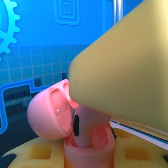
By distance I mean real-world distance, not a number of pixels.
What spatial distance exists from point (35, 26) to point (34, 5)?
6.4cm

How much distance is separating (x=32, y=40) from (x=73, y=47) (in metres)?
0.171

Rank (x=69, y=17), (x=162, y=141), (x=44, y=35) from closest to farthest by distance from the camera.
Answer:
(x=44, y=35)
(x=69, y=17)
(x=162, y=141)

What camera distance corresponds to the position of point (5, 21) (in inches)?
17.80

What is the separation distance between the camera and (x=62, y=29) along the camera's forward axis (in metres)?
0.580

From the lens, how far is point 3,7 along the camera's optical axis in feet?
1.454

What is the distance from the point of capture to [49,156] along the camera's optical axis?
0.068 m

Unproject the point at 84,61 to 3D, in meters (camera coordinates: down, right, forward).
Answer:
(-0.007, 0.000, 0.048)

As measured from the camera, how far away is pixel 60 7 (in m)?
0.560

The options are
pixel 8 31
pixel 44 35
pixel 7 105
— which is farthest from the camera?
pixel 44 35

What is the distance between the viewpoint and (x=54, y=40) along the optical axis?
566 mm

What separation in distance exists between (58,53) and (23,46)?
0.434 feet

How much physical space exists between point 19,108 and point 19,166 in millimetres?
505

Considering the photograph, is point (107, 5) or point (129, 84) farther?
point (107, 5)

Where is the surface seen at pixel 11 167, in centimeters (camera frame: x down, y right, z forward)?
(2.9, -2.5, 5.5)

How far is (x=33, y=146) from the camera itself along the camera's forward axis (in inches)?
2.68

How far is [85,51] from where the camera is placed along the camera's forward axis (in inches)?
1.93

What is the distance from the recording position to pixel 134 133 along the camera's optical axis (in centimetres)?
71.1

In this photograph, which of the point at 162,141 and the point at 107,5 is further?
the point at 107,5

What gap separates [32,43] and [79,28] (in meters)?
0.214

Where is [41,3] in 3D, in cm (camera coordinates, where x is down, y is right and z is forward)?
(-26.6, -14.0, 51.3)

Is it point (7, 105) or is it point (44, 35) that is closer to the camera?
point (7, 105)

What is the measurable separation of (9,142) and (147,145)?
54.5 cm
